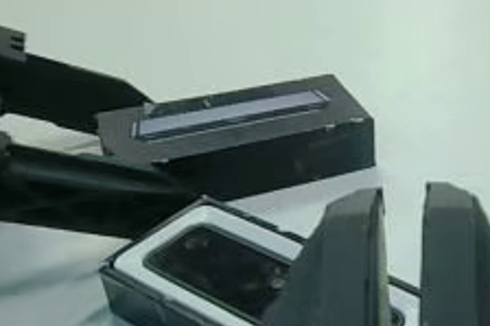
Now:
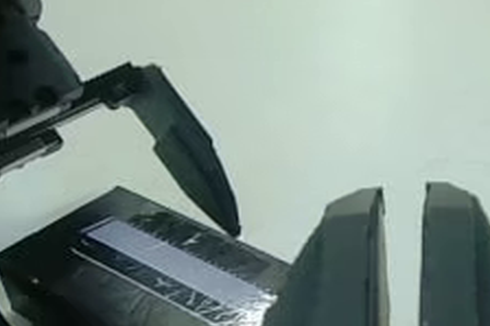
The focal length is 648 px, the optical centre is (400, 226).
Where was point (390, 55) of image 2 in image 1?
[470, 37]
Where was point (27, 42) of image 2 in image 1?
moved
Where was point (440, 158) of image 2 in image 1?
out of view
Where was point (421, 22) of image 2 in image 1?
out of view
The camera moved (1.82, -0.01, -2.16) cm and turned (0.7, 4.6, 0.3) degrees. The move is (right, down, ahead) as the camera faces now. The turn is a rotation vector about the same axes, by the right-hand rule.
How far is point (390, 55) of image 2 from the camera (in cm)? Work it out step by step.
In image 1: (470, 37)
Lens distortion: small
Corrected for the turn = (470, 37) rotated by (-0.7, -4.6, -0.3) degrees = (417, 46)
Shift in x = 417 - 390 = 27 px
Pixels from centre = 417 - 400 = 17 px
Depth = (focal length * move right - pixels from centre * move ahead) / shift = (648 * 1.82 - 17 * (-2.16)) / 27 = (1179.36 - (-36.72)) / 27 = 1216.08 / 27 = 45.0 cm
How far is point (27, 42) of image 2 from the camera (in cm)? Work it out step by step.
In image 1: it moved, so can't triangulate
Estimated depth: about 21.5 cm
